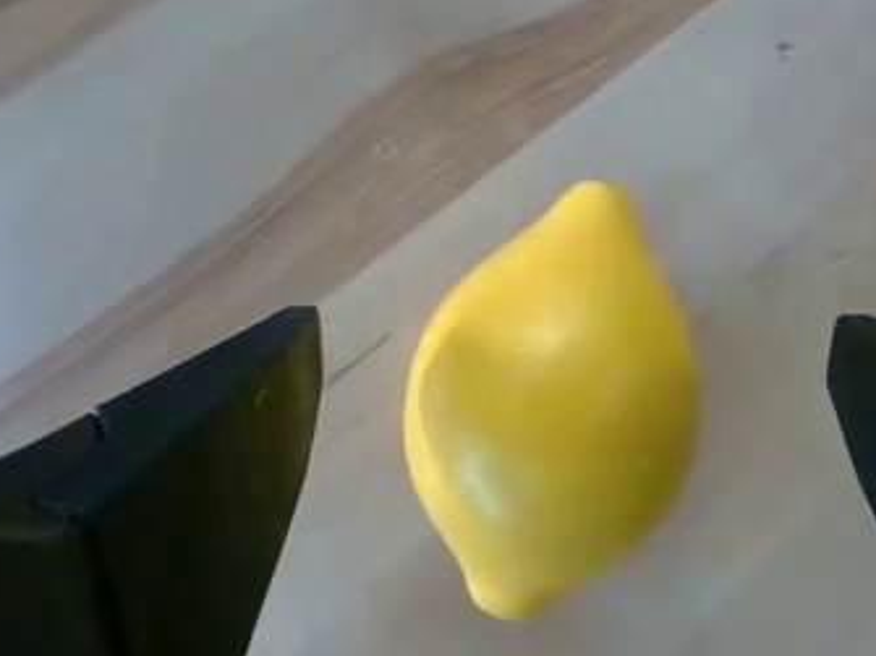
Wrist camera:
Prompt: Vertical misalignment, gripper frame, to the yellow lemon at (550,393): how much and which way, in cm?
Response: down 0.6 centimetres

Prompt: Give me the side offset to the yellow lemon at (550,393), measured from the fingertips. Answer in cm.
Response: left 0.4 centimetres

